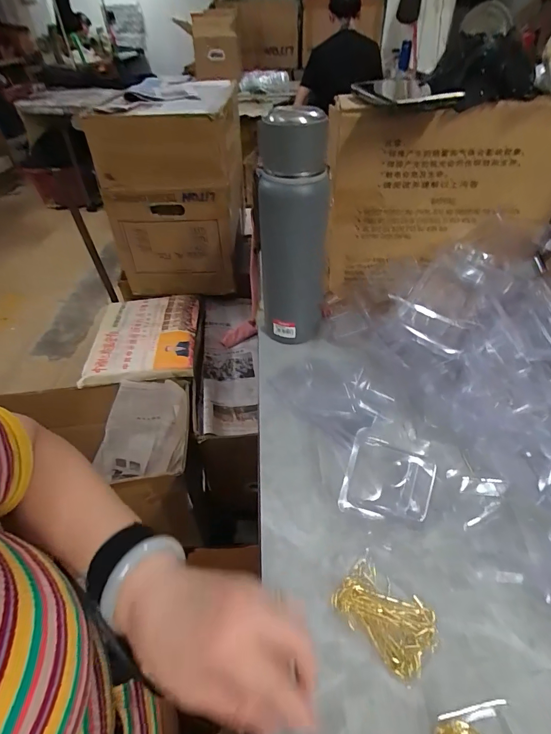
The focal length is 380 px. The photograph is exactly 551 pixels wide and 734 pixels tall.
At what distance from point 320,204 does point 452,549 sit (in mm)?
377

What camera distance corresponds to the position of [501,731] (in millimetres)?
244

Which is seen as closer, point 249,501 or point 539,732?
point 539,732

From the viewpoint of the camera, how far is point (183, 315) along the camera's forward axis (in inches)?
43.98

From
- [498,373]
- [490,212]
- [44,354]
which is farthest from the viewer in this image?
[44,354]

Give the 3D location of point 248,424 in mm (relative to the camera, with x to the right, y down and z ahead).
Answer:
(-65, 134, 891)

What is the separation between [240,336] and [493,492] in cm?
87.8

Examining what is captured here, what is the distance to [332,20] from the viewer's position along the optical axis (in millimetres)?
1998

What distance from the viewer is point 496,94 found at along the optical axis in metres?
0.399

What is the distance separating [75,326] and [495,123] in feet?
6.707

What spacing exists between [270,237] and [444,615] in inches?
18.08

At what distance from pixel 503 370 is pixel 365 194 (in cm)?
27.5

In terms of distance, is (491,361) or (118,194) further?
(118,194)

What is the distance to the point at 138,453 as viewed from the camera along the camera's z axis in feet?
3.701

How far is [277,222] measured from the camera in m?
0.490

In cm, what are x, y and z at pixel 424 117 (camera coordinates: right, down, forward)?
(16.5, -27.6, 41.8)

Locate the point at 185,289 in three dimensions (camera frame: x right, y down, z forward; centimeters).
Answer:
(-28.5, -24.5, 119.8)

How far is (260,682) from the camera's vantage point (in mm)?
223

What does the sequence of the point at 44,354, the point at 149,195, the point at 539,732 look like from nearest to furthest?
the point at 539,732, the point at 149,195, the point at 44,354

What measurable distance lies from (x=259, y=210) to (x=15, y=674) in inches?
18.67

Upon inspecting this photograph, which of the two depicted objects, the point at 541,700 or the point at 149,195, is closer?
the point at 541,700

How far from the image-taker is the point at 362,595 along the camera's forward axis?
0.961 feet

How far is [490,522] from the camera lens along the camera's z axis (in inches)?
13.55
